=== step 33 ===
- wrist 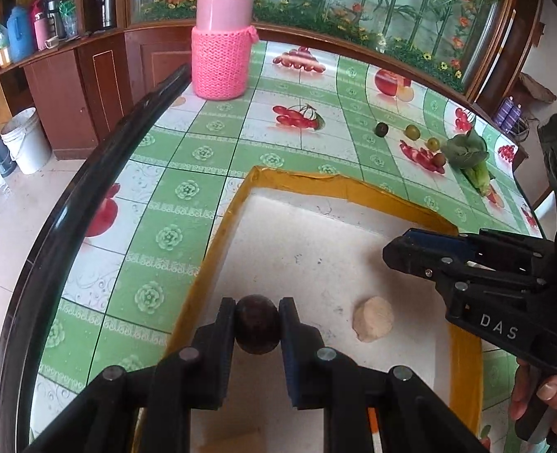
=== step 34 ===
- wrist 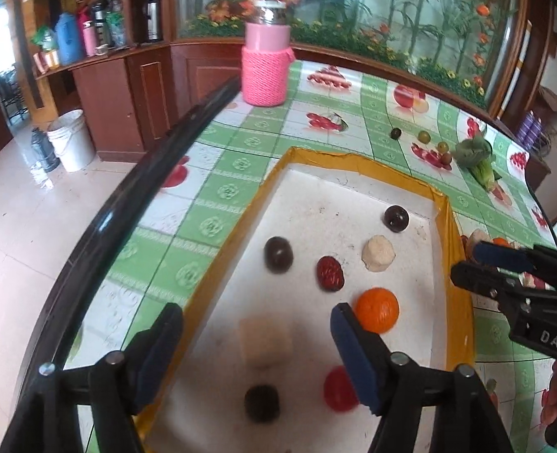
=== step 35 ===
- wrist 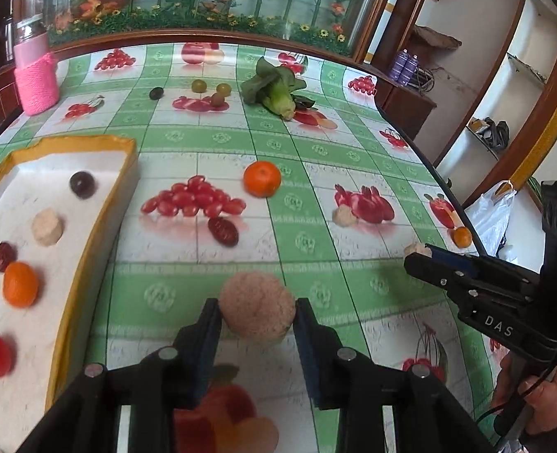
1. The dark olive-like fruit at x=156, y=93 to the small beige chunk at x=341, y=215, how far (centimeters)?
32.7
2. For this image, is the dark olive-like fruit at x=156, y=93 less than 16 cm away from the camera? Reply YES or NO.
NO
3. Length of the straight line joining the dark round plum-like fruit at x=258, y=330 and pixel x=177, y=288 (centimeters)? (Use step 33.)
7.8
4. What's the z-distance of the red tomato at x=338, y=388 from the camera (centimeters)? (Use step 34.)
12.7
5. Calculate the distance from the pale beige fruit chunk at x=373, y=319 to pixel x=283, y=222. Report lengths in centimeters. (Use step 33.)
9.9
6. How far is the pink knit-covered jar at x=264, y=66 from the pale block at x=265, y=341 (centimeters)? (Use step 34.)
37.1
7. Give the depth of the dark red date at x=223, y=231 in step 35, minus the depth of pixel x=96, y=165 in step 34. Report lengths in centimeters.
-116.2
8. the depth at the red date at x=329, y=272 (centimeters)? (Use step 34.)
18.8
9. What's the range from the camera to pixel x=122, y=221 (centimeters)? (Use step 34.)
20.6
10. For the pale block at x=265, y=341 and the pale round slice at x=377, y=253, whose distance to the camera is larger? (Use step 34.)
pale round slice
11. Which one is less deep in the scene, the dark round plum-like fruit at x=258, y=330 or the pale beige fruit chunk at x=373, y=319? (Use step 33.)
dark round plum-like fruit
